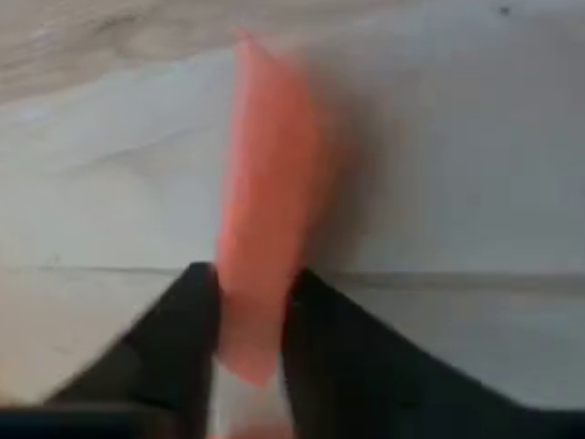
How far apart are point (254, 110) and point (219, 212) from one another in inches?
1.10

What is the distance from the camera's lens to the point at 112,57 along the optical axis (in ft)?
0.39

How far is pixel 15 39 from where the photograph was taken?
0.13 m

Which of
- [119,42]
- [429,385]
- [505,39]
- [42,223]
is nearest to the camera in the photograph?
[429,385]

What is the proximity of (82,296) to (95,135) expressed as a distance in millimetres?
44

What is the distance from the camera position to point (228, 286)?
108mm

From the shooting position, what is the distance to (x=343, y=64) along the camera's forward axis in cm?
9.9

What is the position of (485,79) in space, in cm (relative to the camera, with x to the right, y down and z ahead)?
(2.8, -2.1, 9.1)

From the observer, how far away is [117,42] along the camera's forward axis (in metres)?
0.12

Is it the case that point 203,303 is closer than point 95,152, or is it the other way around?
point 203,303

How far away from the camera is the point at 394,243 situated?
10.5 centimetres

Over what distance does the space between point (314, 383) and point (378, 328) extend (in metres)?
0.01

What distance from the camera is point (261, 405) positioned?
0.13 meters

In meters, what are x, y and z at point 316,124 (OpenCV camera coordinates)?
(0.004, -0.016, 0.101)

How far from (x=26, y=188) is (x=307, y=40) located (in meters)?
0.09

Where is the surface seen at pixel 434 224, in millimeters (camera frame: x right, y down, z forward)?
(22, 1, 102)

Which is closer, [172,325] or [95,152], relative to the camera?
[172,325]

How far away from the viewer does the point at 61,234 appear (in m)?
0.14

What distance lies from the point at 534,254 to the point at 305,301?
1.41 inches

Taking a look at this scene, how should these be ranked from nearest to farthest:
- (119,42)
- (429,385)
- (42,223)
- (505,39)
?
(429,385) → (505,39) → (119,42) → (42,223)

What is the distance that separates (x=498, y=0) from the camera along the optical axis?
8.7 cm

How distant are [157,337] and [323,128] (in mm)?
48

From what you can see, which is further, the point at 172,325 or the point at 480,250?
the point at 480,250
